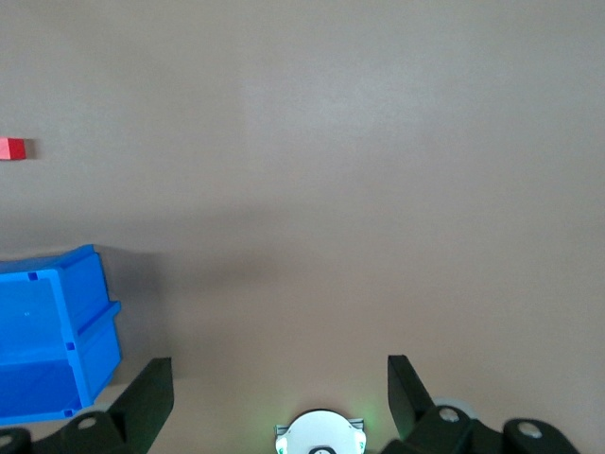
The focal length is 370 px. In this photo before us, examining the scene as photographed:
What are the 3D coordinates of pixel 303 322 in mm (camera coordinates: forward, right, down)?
(716, -1, 183)

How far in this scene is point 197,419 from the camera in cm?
76.0

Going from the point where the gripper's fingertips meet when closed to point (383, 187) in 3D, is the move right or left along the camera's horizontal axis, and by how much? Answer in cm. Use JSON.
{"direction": "right", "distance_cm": 15.3}

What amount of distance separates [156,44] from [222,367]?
0.604m

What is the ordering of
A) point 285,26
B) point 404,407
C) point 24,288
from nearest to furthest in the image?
point 404,407 < point 285,26 < point 24,288

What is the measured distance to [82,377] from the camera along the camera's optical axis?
1.830ft

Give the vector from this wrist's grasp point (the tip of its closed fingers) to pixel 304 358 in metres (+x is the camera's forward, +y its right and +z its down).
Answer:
(0.570, 0.011, 0.202)

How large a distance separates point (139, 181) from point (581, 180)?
80.5 centimetres

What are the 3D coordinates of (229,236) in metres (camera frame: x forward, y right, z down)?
(0.675, -0.139, 0.015)

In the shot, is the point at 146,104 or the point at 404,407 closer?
the point at 404,407

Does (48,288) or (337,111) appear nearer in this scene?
(337,111)

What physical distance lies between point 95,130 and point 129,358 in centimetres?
44.0

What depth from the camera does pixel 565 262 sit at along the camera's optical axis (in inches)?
27.63

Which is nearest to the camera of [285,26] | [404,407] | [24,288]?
[404,407]

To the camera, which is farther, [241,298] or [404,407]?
[241,298]

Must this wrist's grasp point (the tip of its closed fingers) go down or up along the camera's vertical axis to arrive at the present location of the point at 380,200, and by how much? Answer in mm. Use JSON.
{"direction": "up", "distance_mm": 110}

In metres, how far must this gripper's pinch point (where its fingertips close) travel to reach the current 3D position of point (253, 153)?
0.523

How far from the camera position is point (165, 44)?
0.602 meters

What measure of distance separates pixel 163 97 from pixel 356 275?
469 millimetres

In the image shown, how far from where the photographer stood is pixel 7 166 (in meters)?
0.637

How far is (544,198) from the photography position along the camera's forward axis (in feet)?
2.209

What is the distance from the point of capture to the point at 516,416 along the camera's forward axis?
0.777 metres

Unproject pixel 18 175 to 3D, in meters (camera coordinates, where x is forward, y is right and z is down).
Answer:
(0.641, -0.506, -0.094)

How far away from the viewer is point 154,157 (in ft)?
2.101

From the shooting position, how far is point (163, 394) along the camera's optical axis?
141mm

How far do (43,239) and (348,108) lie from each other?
602 millimetres

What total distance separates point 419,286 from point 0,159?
0.789 meters
